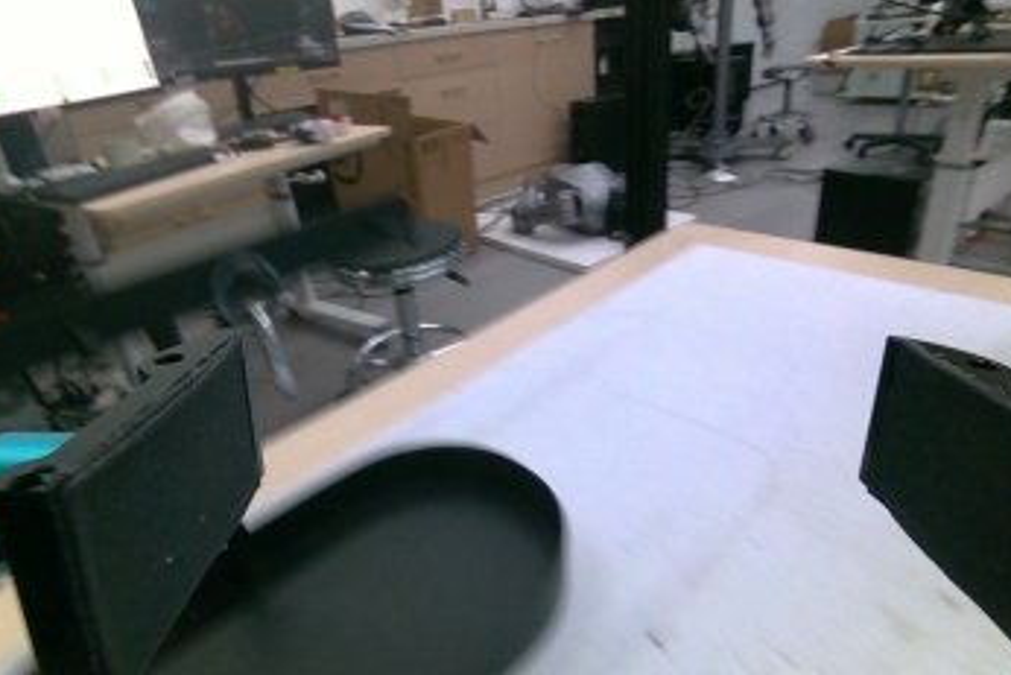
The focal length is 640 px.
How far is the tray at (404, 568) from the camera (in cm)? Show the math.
Physical span ~ 18.0 cm
Edges: (226, 561), (562, 561)
Span in pixels = 562 - 226 = 336 px
Distance = focal length * physical span / span in pixels = 640 * 18.0 / 336 = 34.3 cm
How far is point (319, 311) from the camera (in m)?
2.184
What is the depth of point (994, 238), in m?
2.480
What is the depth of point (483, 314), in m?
2.152
